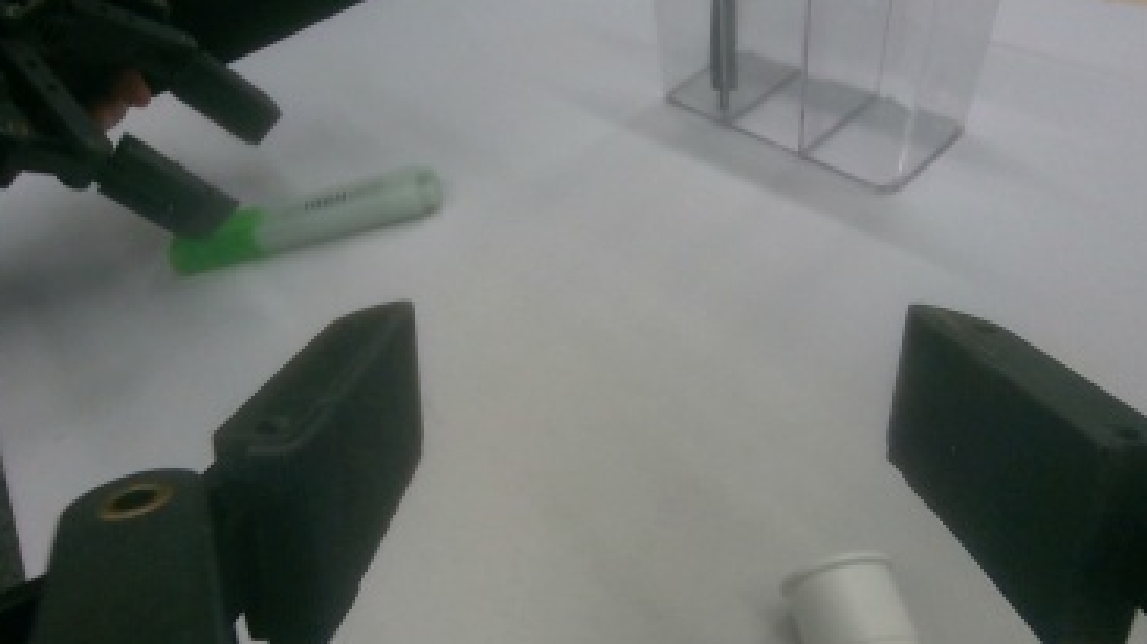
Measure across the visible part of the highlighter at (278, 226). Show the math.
Real size ~ 12.1 cm
Edges: (171, 253), (439, 186)
Size in pixels = sqrt((439 - 171)**2 + (253 - 186)**2) = 276 px
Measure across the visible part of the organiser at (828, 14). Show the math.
Real size ~ 13.3 cm
Edges: (661, 53), (985, 53)
Size in pixels = 985 - 661 = 324 px
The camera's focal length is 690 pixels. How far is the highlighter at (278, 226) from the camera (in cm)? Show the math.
Depth = focal length * real size / size in pixels = 690 * 12.1 / 276 = 30.2 cm
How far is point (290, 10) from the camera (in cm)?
64.1
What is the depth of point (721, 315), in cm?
24.2
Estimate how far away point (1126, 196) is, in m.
0.250
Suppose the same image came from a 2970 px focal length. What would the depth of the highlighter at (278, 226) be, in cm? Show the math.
Depth = focal length * real size / size in pixels = 2970 * 12.1 / 276 = 130.2 cm
